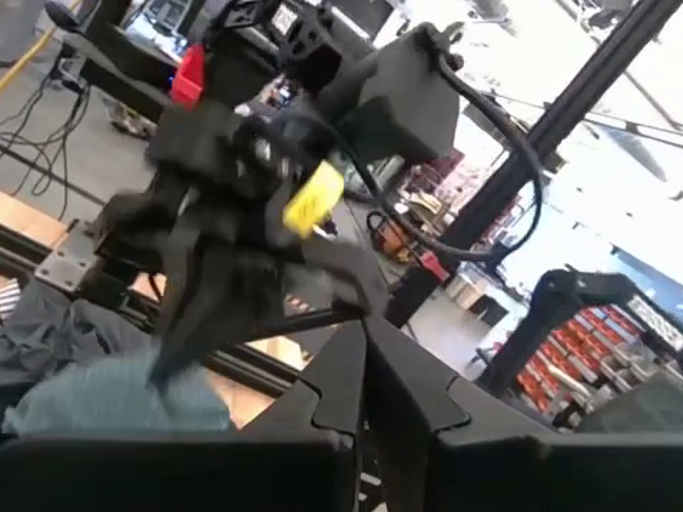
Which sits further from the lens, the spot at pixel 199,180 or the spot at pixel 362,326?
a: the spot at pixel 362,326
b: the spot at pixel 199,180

b

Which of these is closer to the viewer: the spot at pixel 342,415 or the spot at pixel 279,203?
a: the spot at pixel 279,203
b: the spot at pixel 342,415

b

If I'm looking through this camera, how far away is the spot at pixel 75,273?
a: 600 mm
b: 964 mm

a

